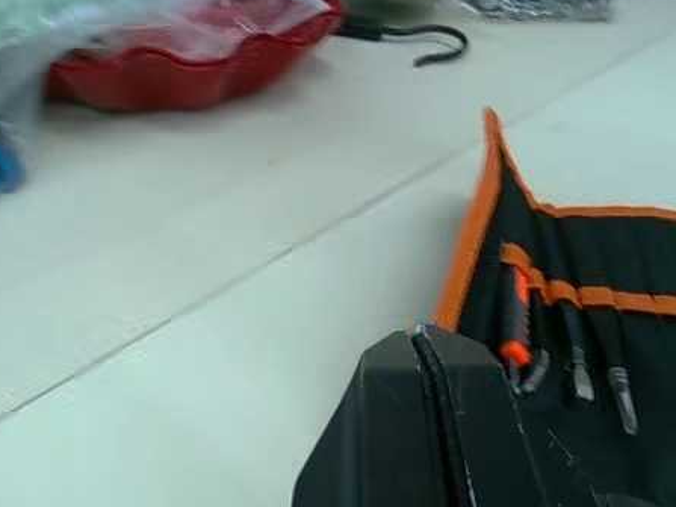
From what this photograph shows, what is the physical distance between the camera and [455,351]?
2.96 inches

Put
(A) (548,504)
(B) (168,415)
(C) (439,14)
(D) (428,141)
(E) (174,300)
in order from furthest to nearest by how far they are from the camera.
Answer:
(C) (439,14)
(D) (428,141)
(E) (174,300)
(B) (168,415)
(A) (548,504)

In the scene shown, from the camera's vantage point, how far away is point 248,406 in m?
0.187

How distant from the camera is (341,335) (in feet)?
0.699

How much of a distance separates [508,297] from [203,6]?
24.7 centimetres

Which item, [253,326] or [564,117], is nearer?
[253,326]

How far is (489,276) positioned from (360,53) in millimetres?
293

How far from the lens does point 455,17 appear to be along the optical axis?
0.529 metres

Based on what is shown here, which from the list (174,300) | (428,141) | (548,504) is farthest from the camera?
(428,141)

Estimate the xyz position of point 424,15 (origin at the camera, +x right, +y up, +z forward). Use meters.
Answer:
(0.072, 0.197, 0.504)

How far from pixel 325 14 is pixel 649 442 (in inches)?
12.03

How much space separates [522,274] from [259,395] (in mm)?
105

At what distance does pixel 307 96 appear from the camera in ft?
1.253

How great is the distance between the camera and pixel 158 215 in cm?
27.1

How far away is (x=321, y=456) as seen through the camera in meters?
0.065

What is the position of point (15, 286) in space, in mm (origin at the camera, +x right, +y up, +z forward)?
(-122, -13, 231)

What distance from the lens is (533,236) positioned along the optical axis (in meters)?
0.251

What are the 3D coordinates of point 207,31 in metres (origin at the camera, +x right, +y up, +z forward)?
(-0.072, 0.123, 0.342)

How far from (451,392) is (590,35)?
0.541m

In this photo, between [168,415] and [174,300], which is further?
[174,300]

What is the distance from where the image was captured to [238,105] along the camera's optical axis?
0.366m

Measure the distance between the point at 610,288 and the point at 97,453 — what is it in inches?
7.62

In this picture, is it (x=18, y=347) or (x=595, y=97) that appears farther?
(x=595, y=97)
